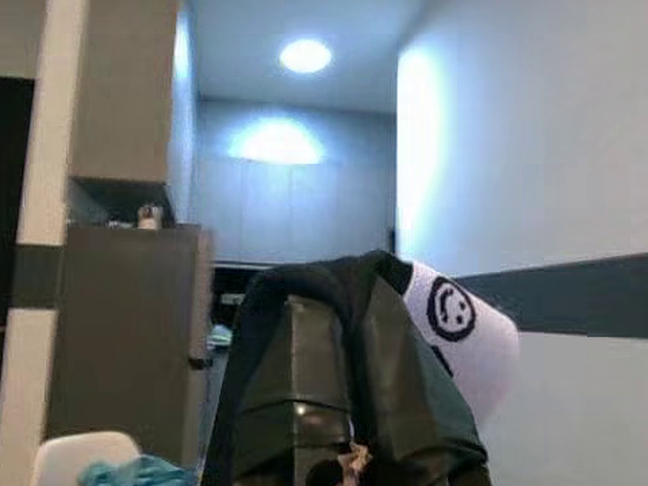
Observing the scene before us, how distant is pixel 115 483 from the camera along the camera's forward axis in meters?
1.168

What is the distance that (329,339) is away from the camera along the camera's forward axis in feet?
0.271

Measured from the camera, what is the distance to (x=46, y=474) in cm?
113.4

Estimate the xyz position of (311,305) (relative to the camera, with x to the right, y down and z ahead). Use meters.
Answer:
(-0.002, 0.010, 0.090)

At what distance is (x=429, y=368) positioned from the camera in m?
0.079

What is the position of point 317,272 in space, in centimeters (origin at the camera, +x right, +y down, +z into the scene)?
(-0.1, 0.5, 9.8)

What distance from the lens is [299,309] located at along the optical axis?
0.089m

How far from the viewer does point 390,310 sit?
0.090 metres

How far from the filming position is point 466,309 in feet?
0.437

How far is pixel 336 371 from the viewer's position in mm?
77

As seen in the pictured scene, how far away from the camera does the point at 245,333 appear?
0.332 feet
